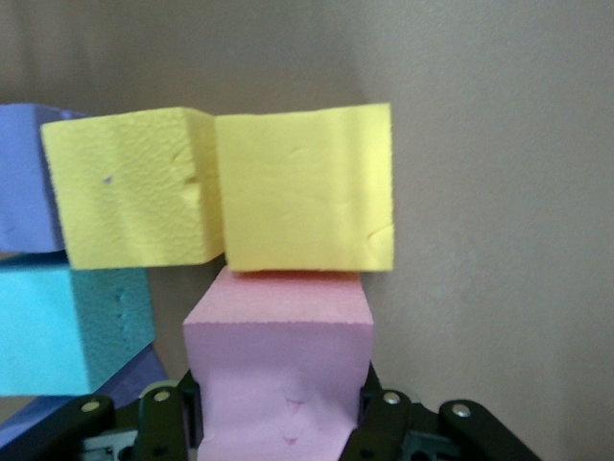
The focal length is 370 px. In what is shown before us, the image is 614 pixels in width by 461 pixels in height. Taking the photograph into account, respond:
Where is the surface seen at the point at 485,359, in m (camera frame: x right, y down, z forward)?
(0.094, 0.067, 0.198)

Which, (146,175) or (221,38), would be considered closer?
(146,175)

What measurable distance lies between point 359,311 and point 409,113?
108 millimetres

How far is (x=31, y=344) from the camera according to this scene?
0.161 metres

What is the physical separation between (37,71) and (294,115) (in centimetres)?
16.5

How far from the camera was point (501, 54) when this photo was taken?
6.74 inches

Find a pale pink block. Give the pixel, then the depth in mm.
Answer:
(278, 364), 118 mm

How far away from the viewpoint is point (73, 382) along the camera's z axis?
16.3cm

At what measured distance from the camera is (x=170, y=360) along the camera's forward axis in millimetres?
222

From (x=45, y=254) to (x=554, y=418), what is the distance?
271 mm

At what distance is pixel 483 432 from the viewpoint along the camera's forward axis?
0.097 metres

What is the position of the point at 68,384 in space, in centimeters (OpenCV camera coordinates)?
(-10.7, 6.7, 16.4)

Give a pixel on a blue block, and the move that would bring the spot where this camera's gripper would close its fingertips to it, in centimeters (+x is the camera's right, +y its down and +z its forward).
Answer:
[67, 327], offset (-9.4, -2.3, -0.6)

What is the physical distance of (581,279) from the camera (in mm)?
185

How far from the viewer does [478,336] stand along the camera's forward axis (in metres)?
0.197

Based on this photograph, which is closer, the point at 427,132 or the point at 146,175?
the point at 146,175

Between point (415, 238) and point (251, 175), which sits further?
point (415, 238)

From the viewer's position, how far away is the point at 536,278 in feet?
0.615

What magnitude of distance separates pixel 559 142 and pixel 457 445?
0.149 meters
